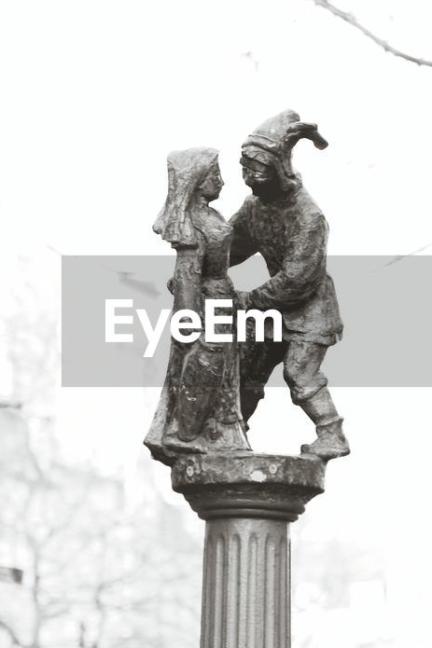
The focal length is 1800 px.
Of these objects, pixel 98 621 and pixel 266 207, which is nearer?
pixel 266 207

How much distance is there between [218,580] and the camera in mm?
6327

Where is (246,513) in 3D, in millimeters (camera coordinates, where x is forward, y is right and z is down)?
(6321, 108, 663)

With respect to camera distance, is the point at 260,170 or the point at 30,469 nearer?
the point at 260,170

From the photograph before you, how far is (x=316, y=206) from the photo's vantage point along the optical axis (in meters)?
6.68

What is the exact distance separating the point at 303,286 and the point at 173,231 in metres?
0.55

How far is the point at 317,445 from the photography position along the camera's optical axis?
6599mm

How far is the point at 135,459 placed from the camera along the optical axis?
29.0m

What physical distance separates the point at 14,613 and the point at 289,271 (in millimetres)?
23869

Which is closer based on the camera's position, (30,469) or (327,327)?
(327,327)

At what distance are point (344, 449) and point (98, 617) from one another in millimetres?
23770

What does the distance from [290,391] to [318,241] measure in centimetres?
61

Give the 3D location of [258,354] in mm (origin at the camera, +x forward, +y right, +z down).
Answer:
(6825, 162, 116)

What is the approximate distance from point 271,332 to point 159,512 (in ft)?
77.9

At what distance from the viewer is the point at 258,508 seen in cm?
632

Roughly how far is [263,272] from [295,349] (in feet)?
10.1

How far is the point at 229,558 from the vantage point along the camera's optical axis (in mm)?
6320

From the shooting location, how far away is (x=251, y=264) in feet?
34.2

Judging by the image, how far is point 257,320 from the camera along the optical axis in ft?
22.0

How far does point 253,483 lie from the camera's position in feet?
20.5

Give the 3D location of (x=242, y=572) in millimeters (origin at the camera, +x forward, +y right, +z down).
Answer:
(6294, 91, 865)
